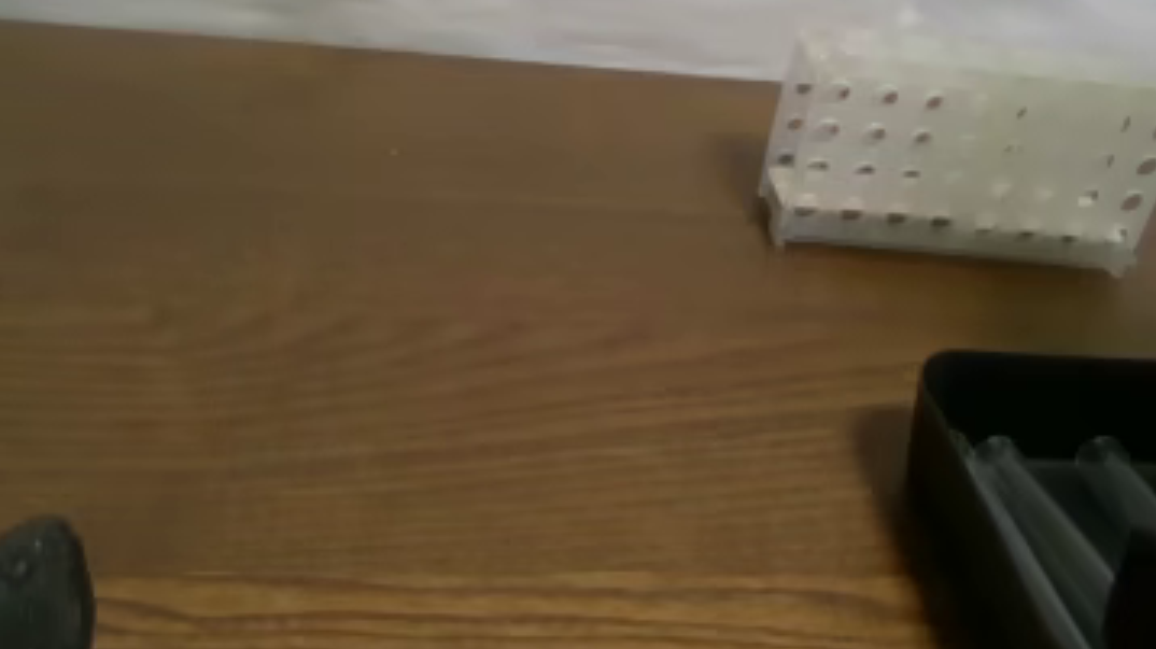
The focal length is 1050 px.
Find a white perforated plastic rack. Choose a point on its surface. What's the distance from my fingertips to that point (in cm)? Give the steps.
Where the fingertips would meet: pixel (595, 586), depth ≈ 9.7 cm
White perforated plastic rack: pixel (954, 146), depth ≈ 48.0 cm
Ahead = object depth - fingertip depth = 48.0 - 9.7 = 38.3 cm
Right of the fingertips ≈ 16.5 cm
Down from the fingertips ≈ -6.0 cm
Straight-line distance = √(ahead² + right² + down²) = √(38.3² + 16.5² + (-6.0)²) = 42.1 cm
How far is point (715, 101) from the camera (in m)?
0.62
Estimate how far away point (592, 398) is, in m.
0.38
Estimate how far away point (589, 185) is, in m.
0.51
